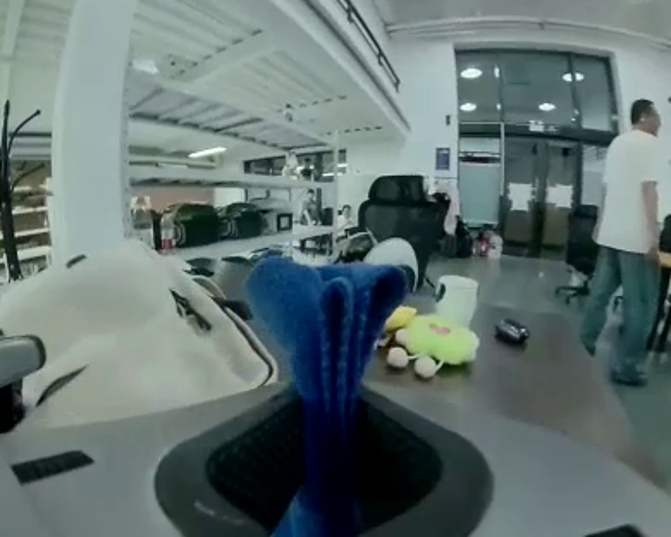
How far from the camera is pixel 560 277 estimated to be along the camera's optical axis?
3318 mm

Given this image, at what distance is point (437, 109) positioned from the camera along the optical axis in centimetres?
457.8

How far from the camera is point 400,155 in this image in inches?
203.47

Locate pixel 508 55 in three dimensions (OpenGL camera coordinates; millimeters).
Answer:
(3651, 4366, -3830)

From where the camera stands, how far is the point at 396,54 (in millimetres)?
4585

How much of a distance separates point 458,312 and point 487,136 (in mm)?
5734

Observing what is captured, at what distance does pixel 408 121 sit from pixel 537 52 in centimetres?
327.5

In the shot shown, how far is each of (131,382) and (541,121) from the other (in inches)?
253.59

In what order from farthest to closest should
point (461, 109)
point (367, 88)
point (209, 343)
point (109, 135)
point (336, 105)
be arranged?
1. point (461, 109)
2. point (336, 105)
3. point (367, 88)
4. point (109, 135)
5. point (209, 343)

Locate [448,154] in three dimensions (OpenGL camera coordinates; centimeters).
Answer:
(229.1, 229.1, -472.2)

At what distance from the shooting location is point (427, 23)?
3.740 m

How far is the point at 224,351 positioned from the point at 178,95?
55.15 inches

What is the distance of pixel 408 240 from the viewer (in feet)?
4.250

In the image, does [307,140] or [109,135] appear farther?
[307,140]

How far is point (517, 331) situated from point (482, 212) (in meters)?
5.424

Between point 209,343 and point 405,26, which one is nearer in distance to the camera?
point 209,343

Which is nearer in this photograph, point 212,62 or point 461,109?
point 212,62

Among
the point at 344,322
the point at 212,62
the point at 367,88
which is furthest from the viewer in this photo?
the point at 367,88

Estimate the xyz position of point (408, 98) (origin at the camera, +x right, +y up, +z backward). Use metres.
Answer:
(1.577, 3.585, -4.773)

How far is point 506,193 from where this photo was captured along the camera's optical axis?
4615mm

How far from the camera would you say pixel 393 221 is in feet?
4.401

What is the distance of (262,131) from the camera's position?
1892 mm

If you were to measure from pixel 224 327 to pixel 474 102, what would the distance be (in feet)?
20.446
